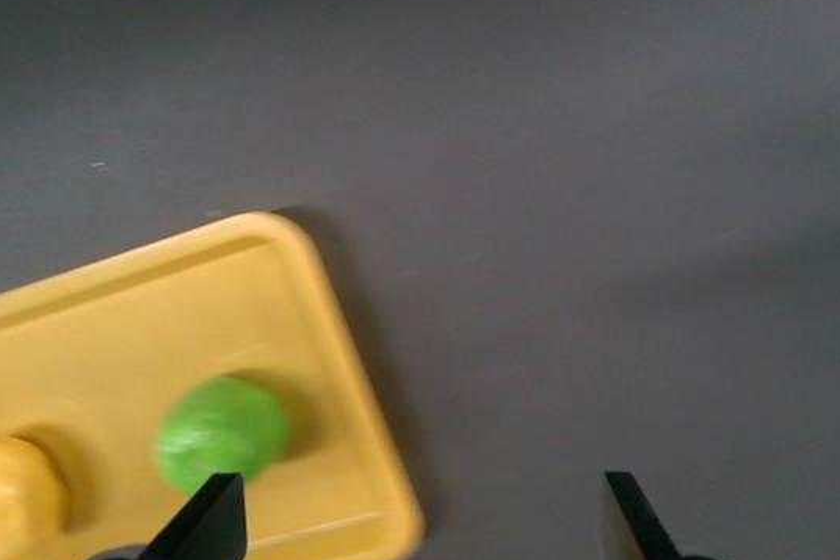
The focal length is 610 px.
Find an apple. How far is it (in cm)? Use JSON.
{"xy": [223, 433], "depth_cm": 35.8}
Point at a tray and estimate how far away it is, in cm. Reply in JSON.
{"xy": [101, 339], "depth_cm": 41.6}
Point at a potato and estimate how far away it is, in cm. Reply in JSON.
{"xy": [3, 494], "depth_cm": 38.8}
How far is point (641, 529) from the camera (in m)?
0.120
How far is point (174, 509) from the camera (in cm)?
44.4
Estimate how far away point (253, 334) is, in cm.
41.0
